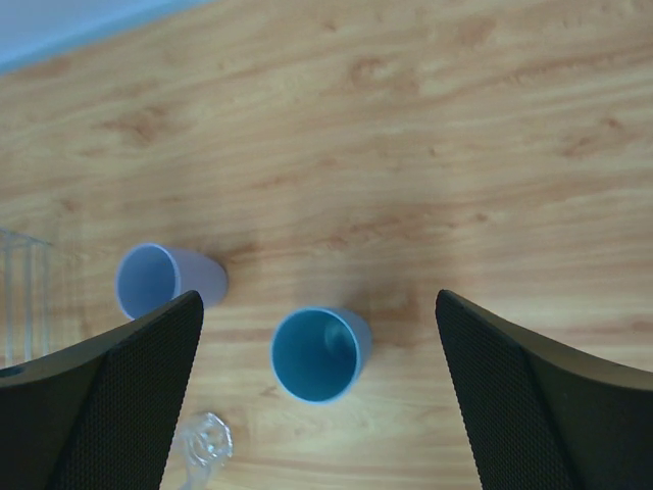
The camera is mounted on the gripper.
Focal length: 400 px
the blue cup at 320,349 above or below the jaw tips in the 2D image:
below
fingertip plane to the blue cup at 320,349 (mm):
99
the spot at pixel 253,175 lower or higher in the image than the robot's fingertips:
higher
